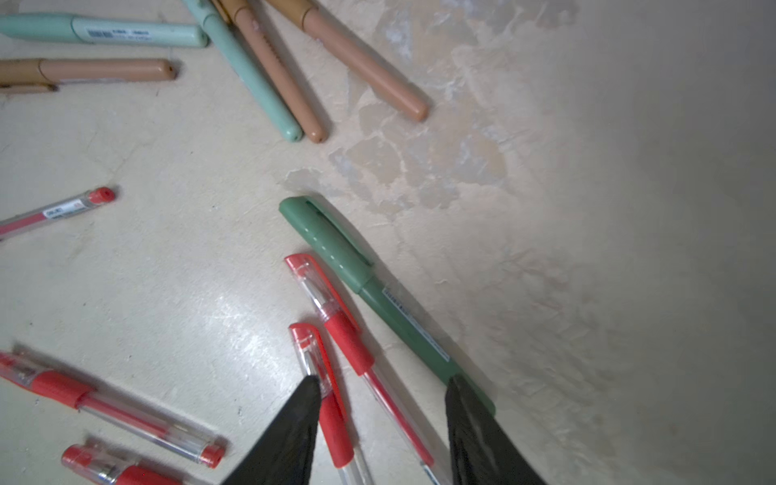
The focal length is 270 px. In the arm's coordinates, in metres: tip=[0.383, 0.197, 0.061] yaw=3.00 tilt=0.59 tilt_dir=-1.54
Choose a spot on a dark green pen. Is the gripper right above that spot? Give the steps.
Dark green pen: at (390, 311)
Where the gripper would land: (390, 356)
Offset right in the picture ≈ 0.001 m
Offset up in the picture ≈ 0.022 m
Picture right, in the arm's axes = (cos(yaw), sin(yaw)) = (cos(3.00), sin(3.00)) = (-0.990, 0.141)
Picture up, in the arm's axes = (-sin(yaw), cos(yaw)) = (-0.141, -0.990)
Move = offset right × picture right + offset up × picture up = 0.001 × (-0.990, 0.141) + 0.022 × (-0.141, -0.990) = (-0.004, -0.022) m
Goal = tip + move = (0.383, 0.197) + (-0.004, -0.022) = (0.379, 0.175) m
Length of the move = √((-0.004)² + (-0.022)²) = 0.022 m
Lined up (within 0.02 m)? 0.022 ≥ 0.02, so no
